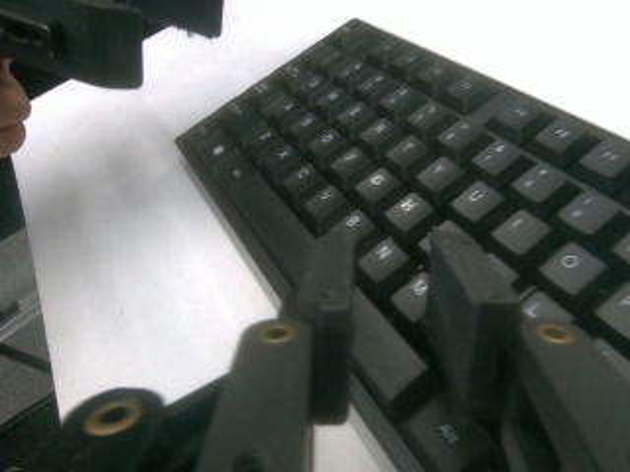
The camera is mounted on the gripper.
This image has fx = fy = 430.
Is the surface at (479, 63) located more distant from the camera compared to the surface at (229, 295)?
Yes.
Distance, the surface at (546, 246) to the surface at (229, 295)? Tell me briefly.
The Euclidean distance from the surface at (546, 246) to the surface at (229, 295) measures 12.2 cm.
How far away does the surface at (247, 284) sit from the point where this was shot? Tell me briefly.
Measured from the camera, the surface at (247, 284) is 18.3 cm away.
Roughly how far is the surface at (247, 284) from the surface at (528, 61) in the actual scene? Tell me briefly.
Taking depth into account, the surface at (247, 284) and the surface at (528, 61) are 17.7 cm apart.
Need to know if the surface at (546, 246) is further from the camera than the surface at (95, 325).
No.
Checking: how far is the surface at (528, 61) from my camera right now? Tell me briefly.
The camera sees the surface at (528, 61) at a depth of 20.8 cm.
Does the surface at (113, 227) lie beyond 50 cm of the camera?
No.
Straight-line distance, the surface at (479, 63) to the surface at (113, 227)? Tell me briefly.
Going straight from the surface at (479, 63) to the surface at (113, 227) covers 21.2 cm.
